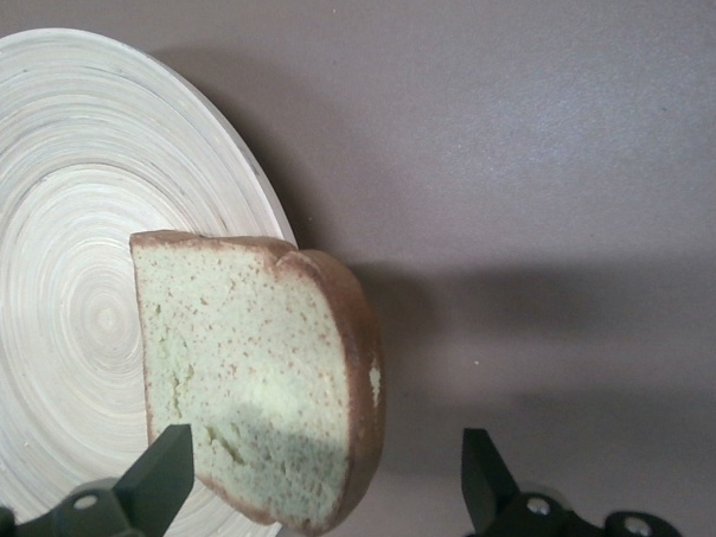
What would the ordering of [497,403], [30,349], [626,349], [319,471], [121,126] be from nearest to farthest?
[319,471], [626,349], [497,403], [121,126], [30,349]

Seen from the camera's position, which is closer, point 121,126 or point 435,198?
point 435,198

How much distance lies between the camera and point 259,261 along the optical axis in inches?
6.33

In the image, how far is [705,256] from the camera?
16.1 cm

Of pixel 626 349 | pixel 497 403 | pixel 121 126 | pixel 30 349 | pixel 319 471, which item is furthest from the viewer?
pixel 30 349

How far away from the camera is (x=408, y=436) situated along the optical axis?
0.212m

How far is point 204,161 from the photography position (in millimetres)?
199

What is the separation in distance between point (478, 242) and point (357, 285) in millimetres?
65

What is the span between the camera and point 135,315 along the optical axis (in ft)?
0.827

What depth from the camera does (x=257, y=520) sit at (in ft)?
0.584

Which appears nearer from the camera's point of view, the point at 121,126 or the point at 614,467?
the point at 614,467

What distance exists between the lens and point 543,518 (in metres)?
0.099

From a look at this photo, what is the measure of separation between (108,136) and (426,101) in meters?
0.157

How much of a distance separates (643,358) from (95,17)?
318mm

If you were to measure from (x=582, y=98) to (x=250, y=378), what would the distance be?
163 mm

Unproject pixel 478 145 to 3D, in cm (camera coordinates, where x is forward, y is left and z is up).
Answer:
(18.6, -4.9, 5.0)

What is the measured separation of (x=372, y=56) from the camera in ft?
0.650

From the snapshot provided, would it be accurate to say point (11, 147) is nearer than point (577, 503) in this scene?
No

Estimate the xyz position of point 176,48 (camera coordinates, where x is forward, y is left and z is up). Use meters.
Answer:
(0.236, 0.094, 0.113)

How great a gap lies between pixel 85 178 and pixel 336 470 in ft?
0.672

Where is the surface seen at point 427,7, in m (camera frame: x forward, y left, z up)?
(0.187, -0.028, 0.107)

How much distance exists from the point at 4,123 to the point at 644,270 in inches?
12.37

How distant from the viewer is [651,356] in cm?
17.1
